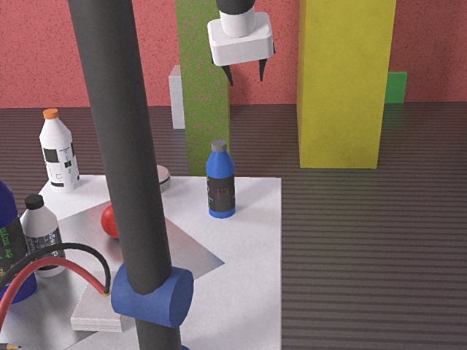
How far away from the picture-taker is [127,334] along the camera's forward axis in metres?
0.833

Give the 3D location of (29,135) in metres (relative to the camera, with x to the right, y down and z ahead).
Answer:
(-1.214, -0.232, 3.194)

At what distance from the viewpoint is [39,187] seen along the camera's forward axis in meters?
2.663

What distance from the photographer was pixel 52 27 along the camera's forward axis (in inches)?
130.53

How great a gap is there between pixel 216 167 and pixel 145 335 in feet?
1.454

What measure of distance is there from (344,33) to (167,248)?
78.73 inches

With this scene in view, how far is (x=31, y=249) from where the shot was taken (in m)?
0.932

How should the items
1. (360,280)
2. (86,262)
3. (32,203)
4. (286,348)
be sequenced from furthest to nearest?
(360,280) → (286,348) → (86,262) → (32,203)

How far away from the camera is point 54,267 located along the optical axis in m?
0.953

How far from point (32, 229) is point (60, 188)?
12.22 inches

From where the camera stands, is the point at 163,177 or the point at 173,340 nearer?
the point at 173,340

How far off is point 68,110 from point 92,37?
3224 mm

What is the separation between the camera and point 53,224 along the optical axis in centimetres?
92.5

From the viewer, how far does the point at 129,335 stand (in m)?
0.832

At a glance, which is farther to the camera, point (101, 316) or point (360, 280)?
point (360, 280)

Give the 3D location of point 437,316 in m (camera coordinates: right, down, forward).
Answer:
(0.693, 0.480, 1.824)

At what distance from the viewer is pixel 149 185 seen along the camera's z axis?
0.558 meters

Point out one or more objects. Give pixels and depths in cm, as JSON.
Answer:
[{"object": "bottle", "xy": [41, 232], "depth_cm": 91.2}]
